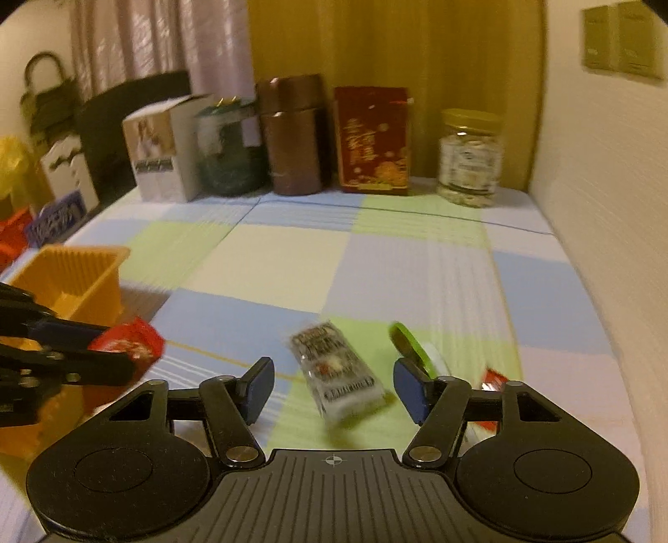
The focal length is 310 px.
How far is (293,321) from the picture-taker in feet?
0.874

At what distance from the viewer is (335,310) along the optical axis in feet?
0.896

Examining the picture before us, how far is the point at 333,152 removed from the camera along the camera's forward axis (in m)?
0.466

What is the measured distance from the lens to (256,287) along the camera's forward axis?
30.7 cm

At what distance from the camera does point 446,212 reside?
406mm

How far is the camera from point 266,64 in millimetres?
436

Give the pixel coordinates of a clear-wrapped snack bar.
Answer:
[336,370]

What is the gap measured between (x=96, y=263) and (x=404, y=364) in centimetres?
33.8

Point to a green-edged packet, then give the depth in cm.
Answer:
(411, 347), 19.2 cm

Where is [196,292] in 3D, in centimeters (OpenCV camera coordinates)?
(-14.2, 0.3, 30.8)

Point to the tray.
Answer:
(71, 276)

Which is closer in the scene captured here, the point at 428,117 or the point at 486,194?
the point at 486,194

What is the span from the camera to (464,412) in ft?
0.243

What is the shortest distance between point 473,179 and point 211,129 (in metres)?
0.414

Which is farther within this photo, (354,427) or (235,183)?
(235,183)

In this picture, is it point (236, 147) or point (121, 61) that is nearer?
point (236, 147)

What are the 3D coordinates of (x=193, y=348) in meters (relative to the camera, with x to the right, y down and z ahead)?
(-0.118, 0.050, 0.247)

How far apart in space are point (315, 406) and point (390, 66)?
0.491 m

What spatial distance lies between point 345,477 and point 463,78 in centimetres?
54.0

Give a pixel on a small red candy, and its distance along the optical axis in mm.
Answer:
[493, 380], 182 mm

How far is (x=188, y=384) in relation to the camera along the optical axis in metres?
0.217
